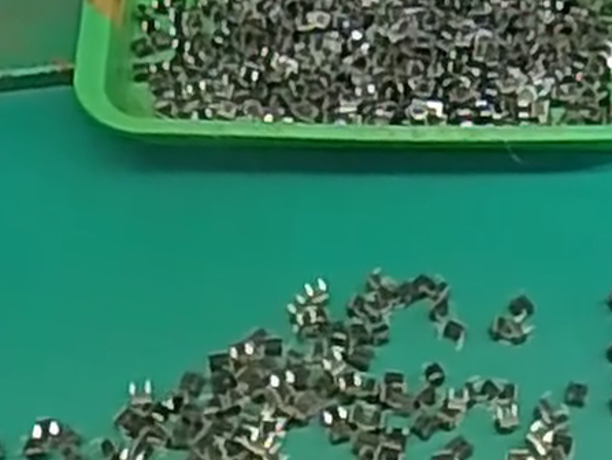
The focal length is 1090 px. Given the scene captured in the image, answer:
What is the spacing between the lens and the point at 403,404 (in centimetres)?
32.6

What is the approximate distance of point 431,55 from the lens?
0.389 metres

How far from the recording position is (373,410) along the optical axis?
32.4 cm

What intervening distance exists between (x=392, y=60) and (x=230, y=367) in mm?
127

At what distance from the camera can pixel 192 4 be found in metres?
0.412

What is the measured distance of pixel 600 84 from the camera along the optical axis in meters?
0.402

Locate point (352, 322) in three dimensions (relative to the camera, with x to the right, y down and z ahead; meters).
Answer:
(0.015, 0.029, 0.343)

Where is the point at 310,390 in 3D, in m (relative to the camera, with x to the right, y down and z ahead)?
(0.001, 0.048, 0.327)

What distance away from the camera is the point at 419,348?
338mm

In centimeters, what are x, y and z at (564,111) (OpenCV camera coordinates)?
(9.4, -4.3, 39.3)

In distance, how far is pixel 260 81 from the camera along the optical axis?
15.32 inches

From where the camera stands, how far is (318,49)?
39.2cm

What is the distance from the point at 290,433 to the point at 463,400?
5.3 cm

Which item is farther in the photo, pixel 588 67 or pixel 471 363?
pixel 588 67

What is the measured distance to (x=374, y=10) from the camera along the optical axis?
399 mm

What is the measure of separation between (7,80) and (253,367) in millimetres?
151

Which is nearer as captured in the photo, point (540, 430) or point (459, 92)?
point (540, 430)

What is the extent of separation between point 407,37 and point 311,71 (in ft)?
0.122

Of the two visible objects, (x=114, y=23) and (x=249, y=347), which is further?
(x=114, y=23)
